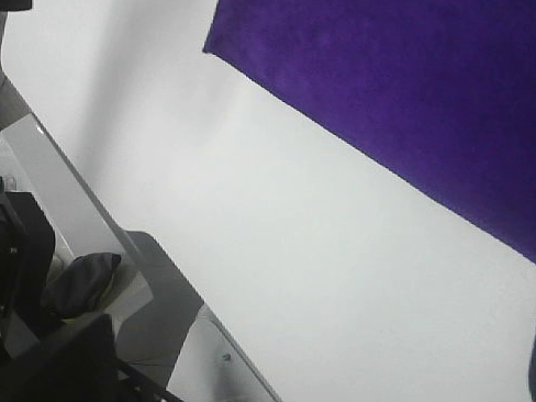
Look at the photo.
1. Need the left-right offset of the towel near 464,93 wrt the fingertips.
Probably 7.4 centimetres right.
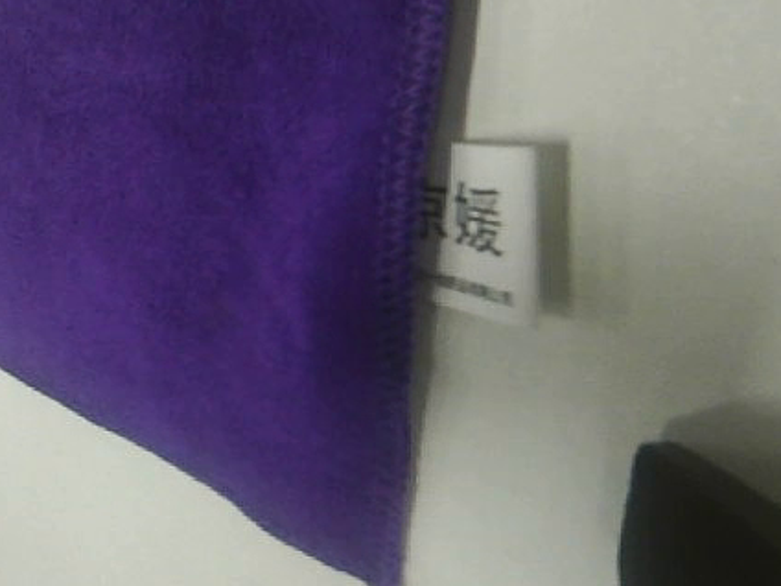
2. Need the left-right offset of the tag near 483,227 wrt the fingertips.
Probably 2.5 centimetres right.
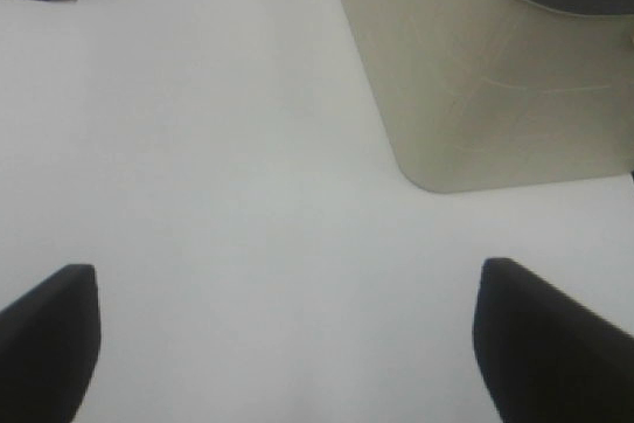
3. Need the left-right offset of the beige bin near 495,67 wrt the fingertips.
Probably 11.3 centimetres right.
